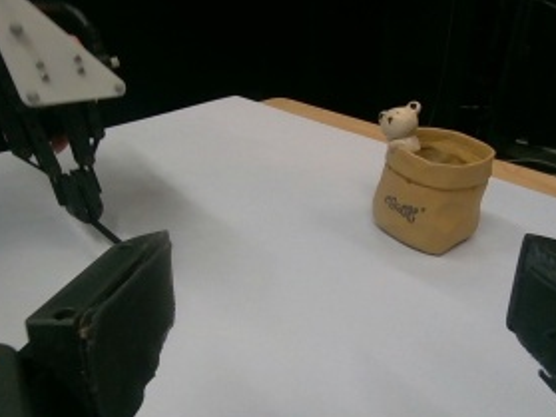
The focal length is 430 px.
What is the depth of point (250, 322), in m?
0.283
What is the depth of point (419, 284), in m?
0.310
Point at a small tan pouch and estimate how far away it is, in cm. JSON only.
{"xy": [431, 184], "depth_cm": 30.9}
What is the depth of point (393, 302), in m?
0.295
